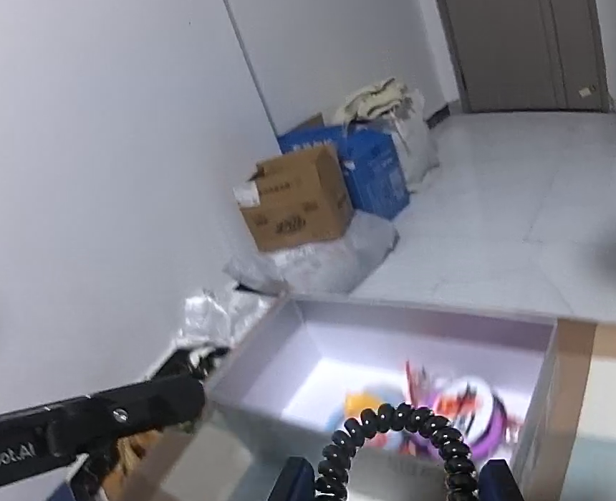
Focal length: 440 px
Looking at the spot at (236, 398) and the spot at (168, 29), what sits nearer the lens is the spot at (236, 398).
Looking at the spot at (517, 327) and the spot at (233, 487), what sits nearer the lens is the spot at (517, 327).
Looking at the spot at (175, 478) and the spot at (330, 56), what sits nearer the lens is the spot at (175, 478).
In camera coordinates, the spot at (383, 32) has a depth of 1.910 metres.
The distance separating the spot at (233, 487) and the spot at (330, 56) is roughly 1.659 metres.
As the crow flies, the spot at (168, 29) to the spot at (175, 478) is 1.173 metres.
